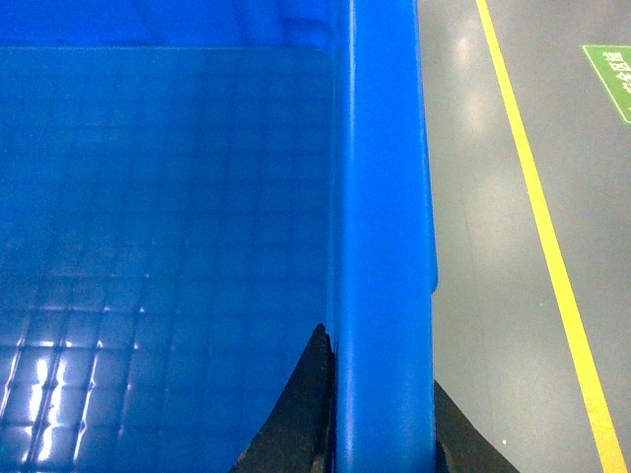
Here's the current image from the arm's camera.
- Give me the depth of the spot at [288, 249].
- 23.9 centimetres.
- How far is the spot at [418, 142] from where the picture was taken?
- 7.5 centimetres.
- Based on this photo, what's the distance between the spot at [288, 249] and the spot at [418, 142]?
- 17.0 centimetres.
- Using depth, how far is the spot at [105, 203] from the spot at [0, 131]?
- 8.7 centimetres.
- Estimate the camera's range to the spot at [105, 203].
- 24.7 centimetres.
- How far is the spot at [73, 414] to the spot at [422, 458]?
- 22.2 centimetres.
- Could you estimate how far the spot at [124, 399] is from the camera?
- 21.5 centimetres.
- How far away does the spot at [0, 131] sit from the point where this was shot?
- 25.5 centimetres.
